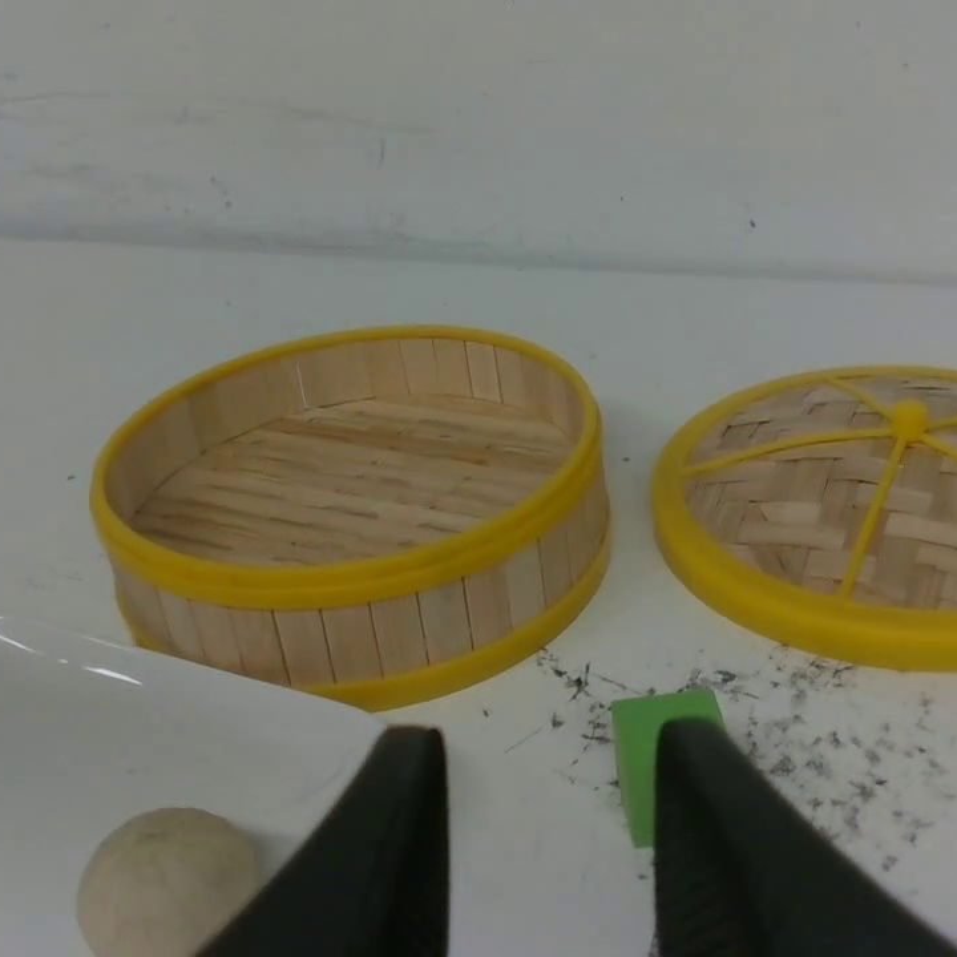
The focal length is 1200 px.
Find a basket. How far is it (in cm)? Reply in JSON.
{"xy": [350, 496], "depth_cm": 55.2}
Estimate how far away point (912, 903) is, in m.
0.363
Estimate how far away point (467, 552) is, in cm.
44.2
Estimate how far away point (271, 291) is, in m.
0.863
